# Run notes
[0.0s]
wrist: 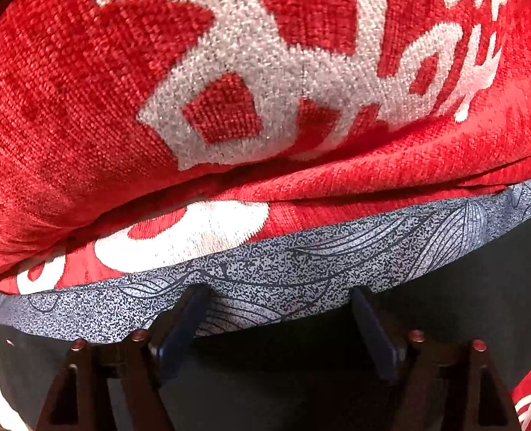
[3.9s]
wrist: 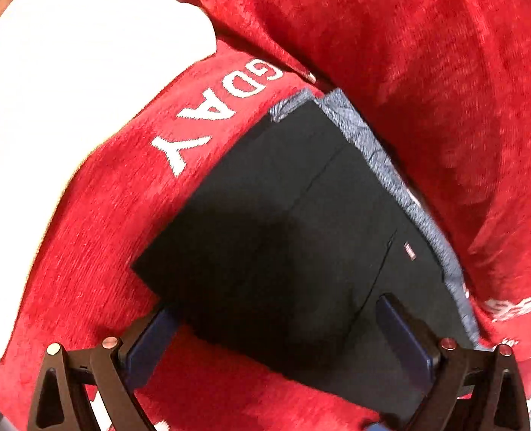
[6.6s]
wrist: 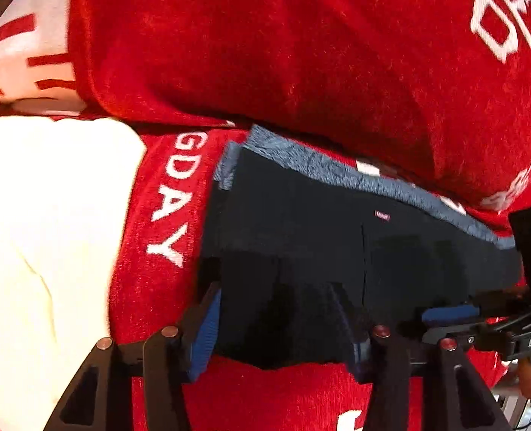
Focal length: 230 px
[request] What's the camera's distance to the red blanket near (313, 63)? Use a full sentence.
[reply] The red blanket near (313, 63) has a depth from the camera of 0.155m.
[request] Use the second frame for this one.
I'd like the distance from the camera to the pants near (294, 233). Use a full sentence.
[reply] The camera is separated from the pants near (294, 233) by 0.143m.
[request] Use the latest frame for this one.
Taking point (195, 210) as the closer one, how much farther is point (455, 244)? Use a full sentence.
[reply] Relative to the camera, point (455, 244) is deeper than point (195, 210) by 0.045m.
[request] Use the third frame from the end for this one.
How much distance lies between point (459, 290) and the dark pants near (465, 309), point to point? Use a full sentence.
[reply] The direct distance between point (459, 290) and the dark pants near (465, 309) works out to 0.016m.
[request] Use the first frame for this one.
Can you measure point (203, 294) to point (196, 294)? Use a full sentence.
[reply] The actual distance between point (203, 294) and point (196, 294) is close to 0.006m.
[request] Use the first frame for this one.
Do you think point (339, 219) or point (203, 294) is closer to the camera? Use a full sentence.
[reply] Of point (339, 219) and point (203, 294), the lower depth value goes to point (203, 294).
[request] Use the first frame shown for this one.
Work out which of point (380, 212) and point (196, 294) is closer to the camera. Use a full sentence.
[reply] Of point (380, 212) and point (196, 294), the lower depth value goes to point (196, 294).
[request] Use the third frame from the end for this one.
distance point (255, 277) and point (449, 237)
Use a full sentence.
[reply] The segment joining point (255, 277) and point (449, 237) has a length of 0.127m.
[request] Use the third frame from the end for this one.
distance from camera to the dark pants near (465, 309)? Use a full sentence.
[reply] The camera sees the dark pants near (465, 309) at a depth of 0.105m.
